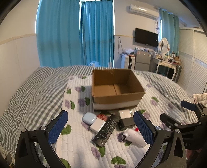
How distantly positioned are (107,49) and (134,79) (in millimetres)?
1954

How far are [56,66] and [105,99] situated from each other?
1.208 metres

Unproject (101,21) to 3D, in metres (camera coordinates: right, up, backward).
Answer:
(0.034, 1.806, -1.595)

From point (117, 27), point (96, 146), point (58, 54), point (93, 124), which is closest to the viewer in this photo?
point (96, 146)

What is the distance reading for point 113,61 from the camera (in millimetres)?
2132

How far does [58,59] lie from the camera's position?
3.759ft

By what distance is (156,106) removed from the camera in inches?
12.68

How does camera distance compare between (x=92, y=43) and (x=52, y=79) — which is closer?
(x=52, y=79)

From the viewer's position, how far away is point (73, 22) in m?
1.285

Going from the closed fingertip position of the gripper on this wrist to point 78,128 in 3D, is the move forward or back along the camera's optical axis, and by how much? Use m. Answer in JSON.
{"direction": "forward", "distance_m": 0.097}

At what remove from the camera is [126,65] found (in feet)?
5.610

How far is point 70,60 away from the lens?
4.930 ft

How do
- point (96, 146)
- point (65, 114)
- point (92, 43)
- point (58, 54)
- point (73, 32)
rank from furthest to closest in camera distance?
point (92, 43) → point (73, 32) → point (58, 54) → point (96, 146) → point (65, 114)

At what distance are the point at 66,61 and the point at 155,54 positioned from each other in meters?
2.144

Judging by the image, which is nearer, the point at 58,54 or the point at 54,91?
the point at 54,91

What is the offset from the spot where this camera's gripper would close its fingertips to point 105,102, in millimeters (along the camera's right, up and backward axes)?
(19, -15, -156)

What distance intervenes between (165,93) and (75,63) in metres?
1.819

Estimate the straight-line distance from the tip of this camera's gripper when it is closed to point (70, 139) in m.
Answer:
0.141

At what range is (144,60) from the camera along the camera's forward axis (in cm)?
159.9

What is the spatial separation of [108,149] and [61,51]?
145.6 centimetres

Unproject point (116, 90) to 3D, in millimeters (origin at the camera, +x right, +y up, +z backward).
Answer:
(87, -13, -434)

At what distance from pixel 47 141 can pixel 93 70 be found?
375mm

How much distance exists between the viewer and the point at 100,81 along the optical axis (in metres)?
0.446

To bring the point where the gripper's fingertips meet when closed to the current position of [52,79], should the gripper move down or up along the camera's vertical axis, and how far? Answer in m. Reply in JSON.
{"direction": "up", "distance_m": 0.090}

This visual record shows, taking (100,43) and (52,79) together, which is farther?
(100,43)

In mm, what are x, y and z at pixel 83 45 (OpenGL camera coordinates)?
(-490, 1201, -1963)

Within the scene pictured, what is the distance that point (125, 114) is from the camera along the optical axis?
12.15 inches
